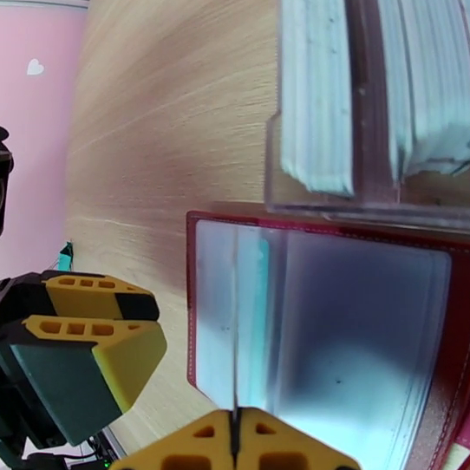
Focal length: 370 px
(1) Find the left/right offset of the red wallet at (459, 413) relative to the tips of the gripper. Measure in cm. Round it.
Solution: Right: 6 centimeters.
